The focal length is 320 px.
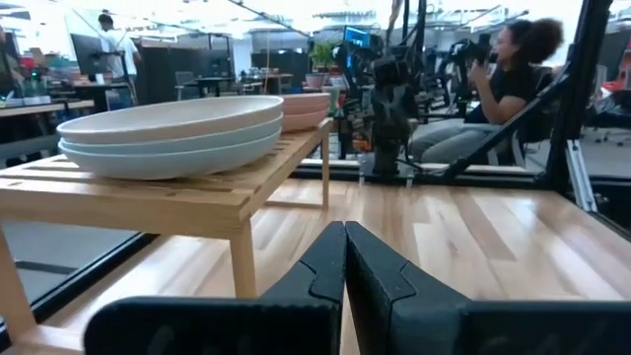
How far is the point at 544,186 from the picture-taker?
2.318 feet

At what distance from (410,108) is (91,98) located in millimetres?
4315

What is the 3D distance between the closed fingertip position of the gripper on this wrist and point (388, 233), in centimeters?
43.9

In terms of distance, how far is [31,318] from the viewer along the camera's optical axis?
322 mm

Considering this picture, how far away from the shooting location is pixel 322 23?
4217 millimetres

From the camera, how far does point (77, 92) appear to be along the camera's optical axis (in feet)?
11.91

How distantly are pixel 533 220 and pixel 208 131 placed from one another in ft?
1.90

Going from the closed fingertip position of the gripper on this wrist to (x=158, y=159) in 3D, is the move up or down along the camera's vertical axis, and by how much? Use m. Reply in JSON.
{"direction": "up", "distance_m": 0.034}

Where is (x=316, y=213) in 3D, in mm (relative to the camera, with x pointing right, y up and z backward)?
(-1, -64, -604)

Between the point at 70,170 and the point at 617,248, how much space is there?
0.71m

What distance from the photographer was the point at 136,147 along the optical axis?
222 mm

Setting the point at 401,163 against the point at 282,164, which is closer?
the point at 282,164

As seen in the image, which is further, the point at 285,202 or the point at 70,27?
the point at 70,27

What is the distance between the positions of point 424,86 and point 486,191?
28.5 centimetres

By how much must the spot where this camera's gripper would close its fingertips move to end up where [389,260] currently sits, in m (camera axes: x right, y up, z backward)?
(0.007, 0.000, 0.035)

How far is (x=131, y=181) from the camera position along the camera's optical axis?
0.26m

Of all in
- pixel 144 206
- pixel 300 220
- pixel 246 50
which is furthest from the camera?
pixel 246 50

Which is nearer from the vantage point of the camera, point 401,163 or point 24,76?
point 401,163

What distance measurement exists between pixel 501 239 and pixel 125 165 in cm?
52.1

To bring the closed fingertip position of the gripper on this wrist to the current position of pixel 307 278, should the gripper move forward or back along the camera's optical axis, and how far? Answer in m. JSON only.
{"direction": "back", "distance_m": 0.044}

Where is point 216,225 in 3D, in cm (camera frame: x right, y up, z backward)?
(-7.1, -3.2, -22.3)

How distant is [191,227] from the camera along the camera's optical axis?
227 millimetres

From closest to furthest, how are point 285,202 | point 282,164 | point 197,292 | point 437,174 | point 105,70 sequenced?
1. point 282,164
2. point 197,292
3. point 285,202
4. point 437,174
5. point 105,70

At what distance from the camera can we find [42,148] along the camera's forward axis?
286.6 cm

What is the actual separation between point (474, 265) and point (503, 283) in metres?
0.04

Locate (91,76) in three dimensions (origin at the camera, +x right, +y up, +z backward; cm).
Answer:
(-272.5, 124.0, -379.9)

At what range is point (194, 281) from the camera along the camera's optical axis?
40.9 centimetres
